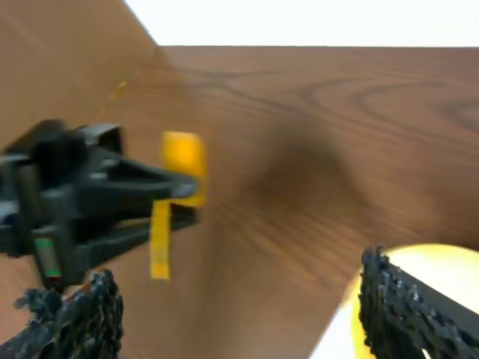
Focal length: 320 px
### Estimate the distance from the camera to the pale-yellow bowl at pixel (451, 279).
8.8 inches

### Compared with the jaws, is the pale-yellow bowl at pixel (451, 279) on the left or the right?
right

